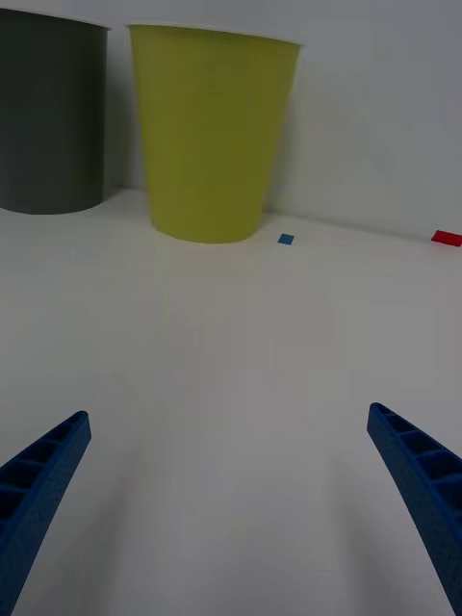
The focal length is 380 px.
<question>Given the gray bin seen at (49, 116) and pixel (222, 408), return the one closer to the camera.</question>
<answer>pixel (222, 408)</answer>
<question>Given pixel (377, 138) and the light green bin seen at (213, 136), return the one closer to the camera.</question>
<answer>light green bin seen at (213, 136)</answer>
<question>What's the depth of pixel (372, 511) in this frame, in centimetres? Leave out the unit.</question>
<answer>20.8</answer>
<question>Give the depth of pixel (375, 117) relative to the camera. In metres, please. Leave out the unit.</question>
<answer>0.524</answer>
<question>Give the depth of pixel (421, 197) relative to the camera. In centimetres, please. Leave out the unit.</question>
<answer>56.7</answer>
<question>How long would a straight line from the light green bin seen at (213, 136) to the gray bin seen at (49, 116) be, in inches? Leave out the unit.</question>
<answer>8.3</answer>
